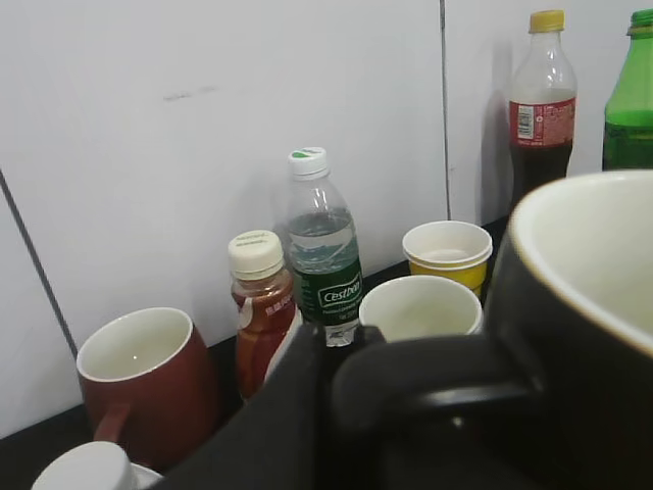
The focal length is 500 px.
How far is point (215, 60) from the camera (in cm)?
38.9
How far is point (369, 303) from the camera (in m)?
0.343
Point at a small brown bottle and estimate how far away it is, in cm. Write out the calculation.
Position in the image: (262, 307)
Edges: (257, 229), (268, 365)
Apparent size = sqrt((268 - 257)^2 + (365 - 229)^2) = 136 px
Physical size ≈ 7.9 cm
Distance from the camera = focal length * physical size / apparent size = 500 * 7.9 / 136 = 29.0 cm
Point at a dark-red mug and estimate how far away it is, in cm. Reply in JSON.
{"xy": [144, 383], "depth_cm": 31.1}
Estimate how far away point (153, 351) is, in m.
0.370
